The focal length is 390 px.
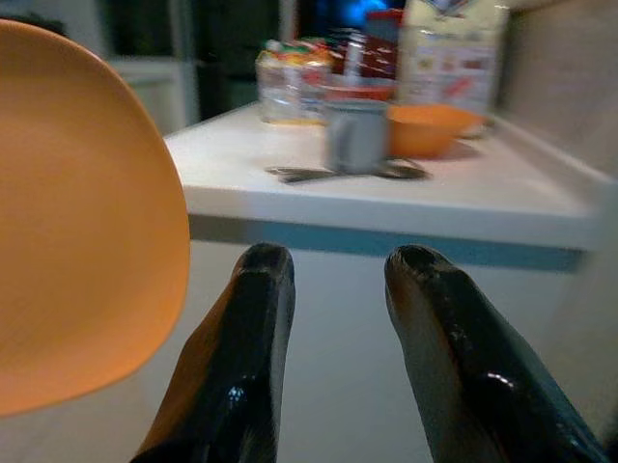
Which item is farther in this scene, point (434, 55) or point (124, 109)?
point (434, 55)

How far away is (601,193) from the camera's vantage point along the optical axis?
346 millimetres

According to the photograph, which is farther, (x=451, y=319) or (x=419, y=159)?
(x=419, y=159)

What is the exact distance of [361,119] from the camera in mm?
432

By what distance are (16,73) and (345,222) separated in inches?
10.78

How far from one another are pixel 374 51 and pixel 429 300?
2.386 ft

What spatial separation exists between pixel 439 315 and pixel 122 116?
11.69 inches

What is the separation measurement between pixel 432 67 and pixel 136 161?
1.679ft

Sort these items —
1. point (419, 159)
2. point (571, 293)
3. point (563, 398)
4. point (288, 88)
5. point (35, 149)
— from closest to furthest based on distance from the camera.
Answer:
point (563, 398) < point (35, 149) < point (571, 293) < point (419, 159) < point (288, 88)

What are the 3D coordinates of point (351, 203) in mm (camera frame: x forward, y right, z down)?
(376, 41, -23)

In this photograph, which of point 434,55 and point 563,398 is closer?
point 563,398

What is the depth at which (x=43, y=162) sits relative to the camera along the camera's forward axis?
0.27m

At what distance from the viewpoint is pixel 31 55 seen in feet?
0.78

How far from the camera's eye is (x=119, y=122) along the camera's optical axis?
29.4 cm

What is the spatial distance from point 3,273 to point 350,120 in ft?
1.11

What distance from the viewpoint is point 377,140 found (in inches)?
17.53

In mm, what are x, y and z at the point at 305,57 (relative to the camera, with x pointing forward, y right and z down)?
(746, -7, -324)

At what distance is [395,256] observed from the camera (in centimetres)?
9.6

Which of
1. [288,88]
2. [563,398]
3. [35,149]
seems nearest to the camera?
[563,398]

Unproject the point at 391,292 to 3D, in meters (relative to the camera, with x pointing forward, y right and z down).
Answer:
(0.098, 0.021, 0.017)

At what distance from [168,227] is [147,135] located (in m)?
0.08

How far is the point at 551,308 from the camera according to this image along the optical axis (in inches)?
15.30

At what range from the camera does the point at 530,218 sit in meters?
0.35
